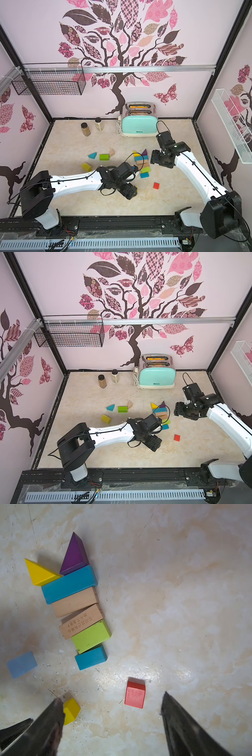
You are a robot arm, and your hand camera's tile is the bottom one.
**how far forward must the claw go to be level with the red cube @ <135, 695>
Answer in meters.**
0.10

**Sideways distance, fingertips to the red cube @ <135, 695>? Answer in meters.**
right 0.03

**Does the teal block @ <91, 656> appear on the right-hand side relative to the gripper? Answer yes or no.**
no

**How far forward must the end effector still travel before its fingertips come level with the teal block @ <91, 656>? Answer in meters.**
0.13

